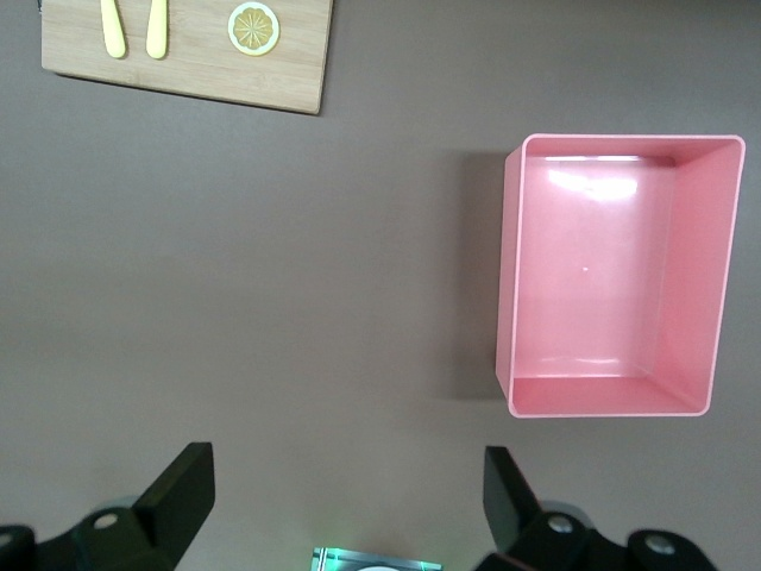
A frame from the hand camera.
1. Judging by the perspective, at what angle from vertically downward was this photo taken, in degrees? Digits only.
10
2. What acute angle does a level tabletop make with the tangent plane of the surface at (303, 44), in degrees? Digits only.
1
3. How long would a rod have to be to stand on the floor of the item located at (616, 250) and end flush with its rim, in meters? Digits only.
0.098
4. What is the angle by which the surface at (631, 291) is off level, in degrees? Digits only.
0
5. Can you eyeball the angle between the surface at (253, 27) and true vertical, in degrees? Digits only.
89
